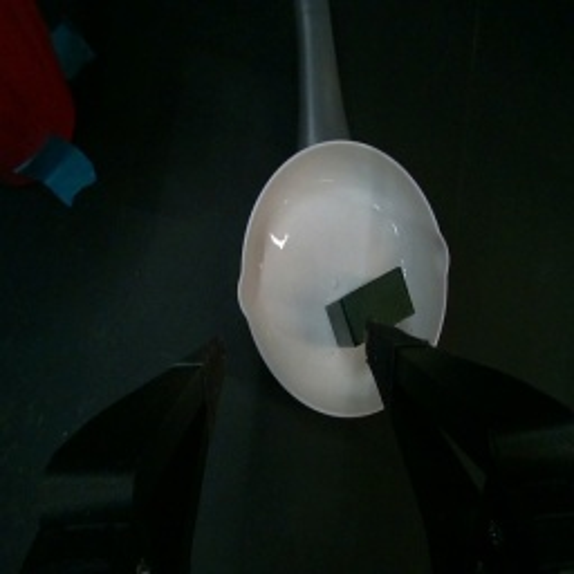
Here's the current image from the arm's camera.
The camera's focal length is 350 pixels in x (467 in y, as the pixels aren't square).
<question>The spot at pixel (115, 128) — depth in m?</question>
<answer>0.271 m</answer>
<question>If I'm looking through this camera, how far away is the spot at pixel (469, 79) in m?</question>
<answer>0.334 m</answer>
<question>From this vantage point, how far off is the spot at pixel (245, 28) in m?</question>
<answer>0.292 m</answer>
